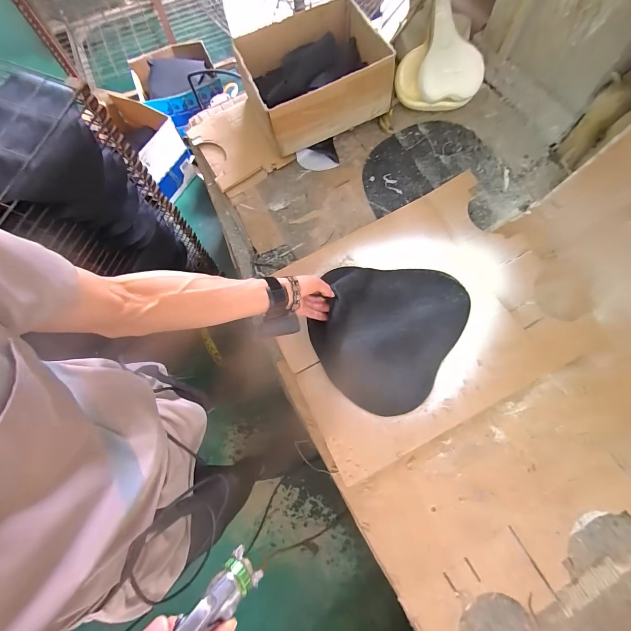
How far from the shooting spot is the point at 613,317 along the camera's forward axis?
675mm

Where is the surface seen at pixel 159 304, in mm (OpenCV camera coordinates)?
(-193, -13, 376)

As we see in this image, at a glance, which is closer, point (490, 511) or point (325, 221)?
point (490, 511)

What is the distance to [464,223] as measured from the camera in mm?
728

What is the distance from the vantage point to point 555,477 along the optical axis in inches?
22.47

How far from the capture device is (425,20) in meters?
0.80

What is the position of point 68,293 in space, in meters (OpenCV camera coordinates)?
(-0.216, -0.020, 0.265)

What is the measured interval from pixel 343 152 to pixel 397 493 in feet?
2.74

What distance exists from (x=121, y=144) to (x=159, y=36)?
6.124 feet

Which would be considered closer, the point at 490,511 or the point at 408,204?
the point at 490,511

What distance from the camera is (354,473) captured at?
0.58m

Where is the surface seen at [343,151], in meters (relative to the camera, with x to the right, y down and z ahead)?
(0.078, -0.450, 0.835)

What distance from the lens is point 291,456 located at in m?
1.31

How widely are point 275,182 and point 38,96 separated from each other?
0.53 meters

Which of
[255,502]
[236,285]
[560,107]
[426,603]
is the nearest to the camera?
[236,285]

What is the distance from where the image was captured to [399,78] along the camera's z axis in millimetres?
816

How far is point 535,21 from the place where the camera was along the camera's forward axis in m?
0.72

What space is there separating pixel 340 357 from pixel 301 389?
10.8 cm

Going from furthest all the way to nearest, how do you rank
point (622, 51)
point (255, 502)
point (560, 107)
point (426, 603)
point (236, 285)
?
point (255, 502) > point (560, 107) > point (622, 51) > point (426, 603) > point (236, 285)

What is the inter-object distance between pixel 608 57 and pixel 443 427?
869 millimetres

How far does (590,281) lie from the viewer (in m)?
0.70

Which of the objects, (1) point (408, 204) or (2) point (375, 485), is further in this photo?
(1) point (408, 204)

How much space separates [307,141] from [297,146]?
2.9 cm
